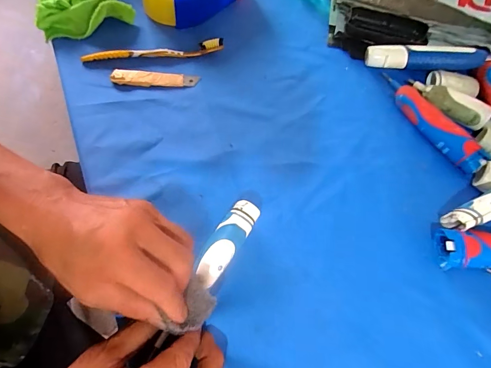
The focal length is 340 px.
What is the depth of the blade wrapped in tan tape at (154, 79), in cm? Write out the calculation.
Opposite edges: (109, 76), (196, 83)
True size parallel to the image plane ~ 11.3 cm
Apparent size = sqrt((196 - 109)**2 + (83 - 76)**2) = 87 px
Depth = focal length * true size / apparent size = 340 * 11.3 / 87 = 44.2 cm
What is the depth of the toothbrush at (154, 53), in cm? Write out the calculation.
Opposite edges: (82, 62), (223, 46)
True size parallel to the image plane ~ 19.0 cm
Apparent size = sqrt((223 - 82)**2 + (62 - 46)**2) = 142 px
Depth = focal length * true size / apparent size = 340 * 19.0 / 142 = 45.5 cm
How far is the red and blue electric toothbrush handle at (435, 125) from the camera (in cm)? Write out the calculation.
Opposite edges: (382, 74), (482, 165)
True size parallel to the image plane ~ 16.4 cm
Apparent size = sqrt((482 - 382)**2 + (165 - 74)**2) = 135 px
Depth = focal length * true size / apparent size = 340 * 16.4 / 135 = 41.3 cm
